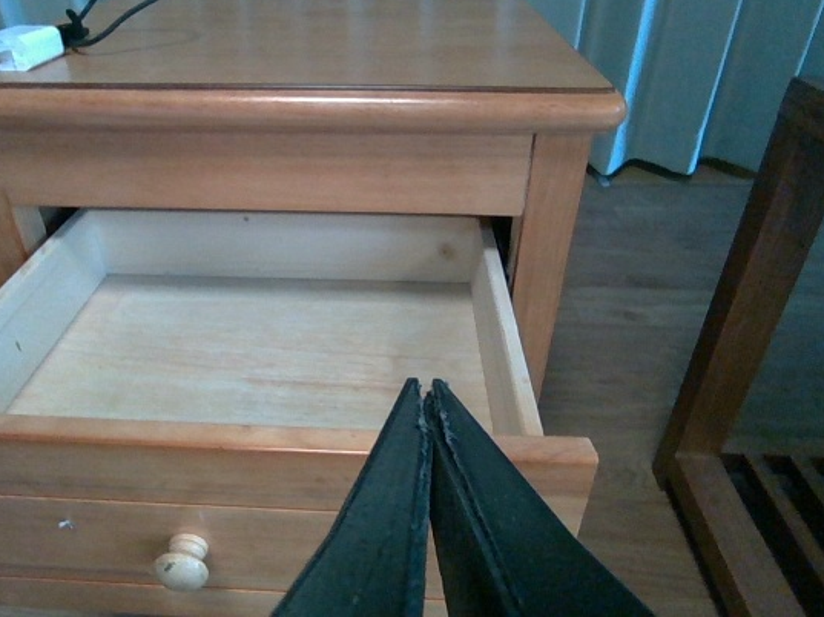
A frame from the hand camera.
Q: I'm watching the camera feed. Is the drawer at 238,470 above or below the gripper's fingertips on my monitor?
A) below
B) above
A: A
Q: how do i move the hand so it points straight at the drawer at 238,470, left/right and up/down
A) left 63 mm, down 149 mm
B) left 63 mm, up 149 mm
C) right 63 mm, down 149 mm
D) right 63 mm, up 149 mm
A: A
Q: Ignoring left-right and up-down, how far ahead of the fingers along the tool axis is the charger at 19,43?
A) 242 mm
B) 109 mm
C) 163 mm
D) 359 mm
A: D
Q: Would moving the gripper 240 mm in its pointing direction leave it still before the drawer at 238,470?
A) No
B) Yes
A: A
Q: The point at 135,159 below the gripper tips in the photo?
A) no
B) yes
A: A
